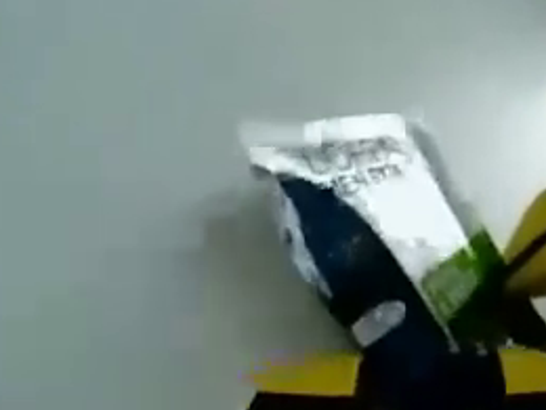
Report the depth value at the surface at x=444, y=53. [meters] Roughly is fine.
0.26 m
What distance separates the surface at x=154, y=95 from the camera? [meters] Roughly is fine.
0.15 m
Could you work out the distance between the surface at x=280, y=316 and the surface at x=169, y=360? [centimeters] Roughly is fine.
4 cm
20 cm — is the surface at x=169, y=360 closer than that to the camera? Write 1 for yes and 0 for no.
1
